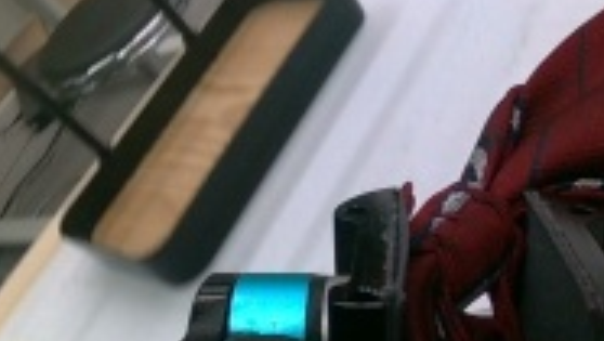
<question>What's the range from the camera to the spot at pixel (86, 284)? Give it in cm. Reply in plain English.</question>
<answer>The range from the camera to the spot at pixel (86, 284) is 40.8cm.</answer>
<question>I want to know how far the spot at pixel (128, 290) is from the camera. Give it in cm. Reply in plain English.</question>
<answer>Seen from the camera, the spot at pixel (128, 290) lies at a depth of 38.1cm.</answer>
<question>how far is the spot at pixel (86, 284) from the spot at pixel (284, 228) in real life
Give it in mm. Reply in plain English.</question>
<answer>The spot at pixel (86, 284) lies at a distance from the spot at pixel (284, 228) of about 133mm.</answer>
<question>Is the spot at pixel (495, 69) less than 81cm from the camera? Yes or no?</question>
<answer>Yes</answer>
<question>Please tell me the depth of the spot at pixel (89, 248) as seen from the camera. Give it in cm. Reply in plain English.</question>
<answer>The z-distance from the camera to the spot at pixel (89, 248) is 37.9cm.</answer>
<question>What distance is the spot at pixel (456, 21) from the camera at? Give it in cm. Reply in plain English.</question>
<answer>In camera coordinates, the spot at pixel (456, 21) has a depth of 36.8cm.</answer>
